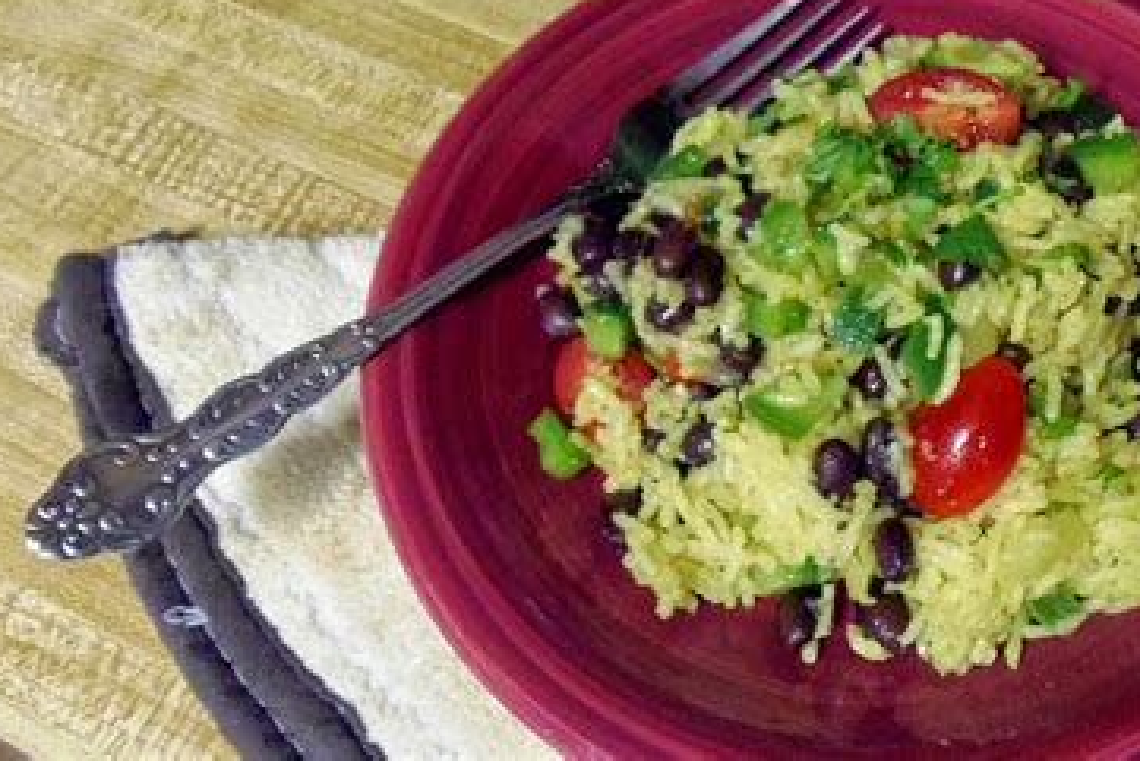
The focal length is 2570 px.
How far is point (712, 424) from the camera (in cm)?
47.3
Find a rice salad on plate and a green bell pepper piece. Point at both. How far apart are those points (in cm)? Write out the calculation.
Rice salad on plate: pixel (898, 358), depth ≈ 46.4 cm
Green bell pepper piece: pixel (794, 402), depth ≈ 46.3 cm
Offset across the image ≈ 2.1 cm
Depth offset = 46.4 − 46.3 = 0.1 cm
Total distance = √(offset across the image² + depth offset²) = √(2.1² + 0.1²) = 2.1 cm
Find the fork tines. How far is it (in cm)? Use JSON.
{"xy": [784, 45], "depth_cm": 52.7}
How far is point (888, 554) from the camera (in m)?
0.457
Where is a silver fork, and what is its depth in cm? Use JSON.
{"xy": [304, 374], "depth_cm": 47.9}
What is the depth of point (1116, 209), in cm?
49.0
